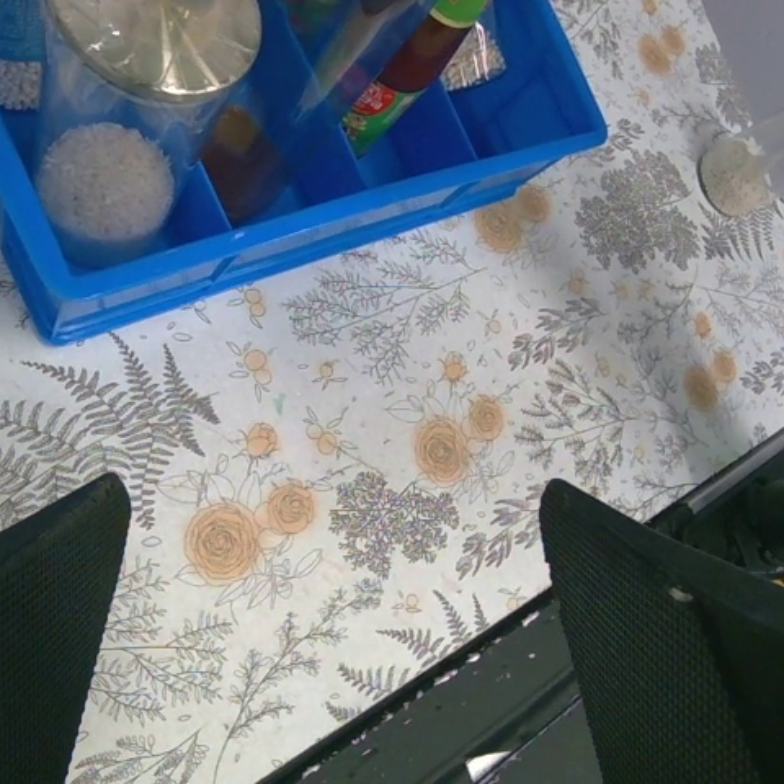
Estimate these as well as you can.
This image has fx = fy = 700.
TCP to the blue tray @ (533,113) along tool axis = 352 mm.
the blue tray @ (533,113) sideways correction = 123 mm right.
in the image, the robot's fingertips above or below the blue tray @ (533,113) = Below.
